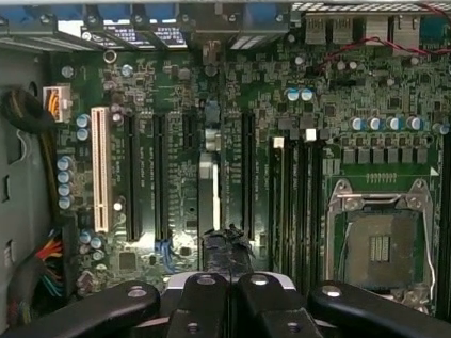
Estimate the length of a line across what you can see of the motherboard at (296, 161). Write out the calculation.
True span ~ 27.5 cm
Edges: (58, 160), (447, 163)
Span in pixels = sqrt((447 - 58)**2 + (163 - 160)**2) = 389 px
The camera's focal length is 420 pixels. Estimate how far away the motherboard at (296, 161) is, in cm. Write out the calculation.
Depth = focal length * true span / span in pixels = 420 * 27.5 / 389 = 29.7 cm
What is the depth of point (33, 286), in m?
0.242
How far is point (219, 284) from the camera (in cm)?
10.6
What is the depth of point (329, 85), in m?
0.292
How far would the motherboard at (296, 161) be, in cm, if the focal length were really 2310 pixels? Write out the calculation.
Depth = focal length * true span / span in pixels = 2310 * 27.5 / 389 = 163.3 cm
